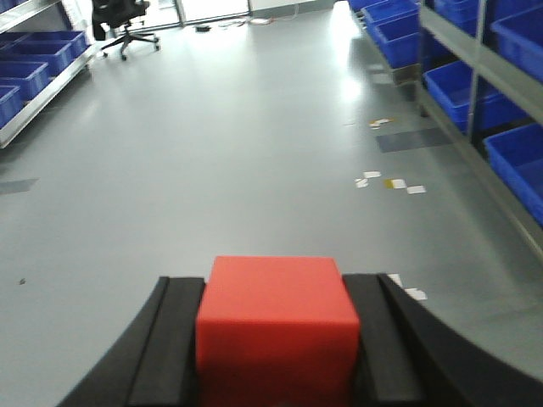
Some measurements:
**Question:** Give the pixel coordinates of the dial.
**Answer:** not found

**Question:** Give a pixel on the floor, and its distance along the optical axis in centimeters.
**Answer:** (x=212, y=153), 231 centimetres

